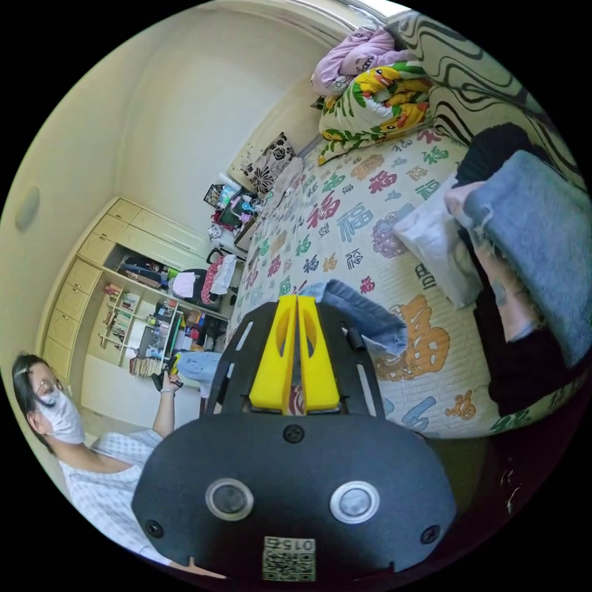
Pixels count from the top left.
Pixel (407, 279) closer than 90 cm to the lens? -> yes
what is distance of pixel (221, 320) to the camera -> 271 cm
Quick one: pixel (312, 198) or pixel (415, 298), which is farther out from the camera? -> pixel (312, 198)
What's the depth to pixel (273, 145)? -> 138 cm
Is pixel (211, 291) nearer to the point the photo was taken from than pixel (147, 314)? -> yes
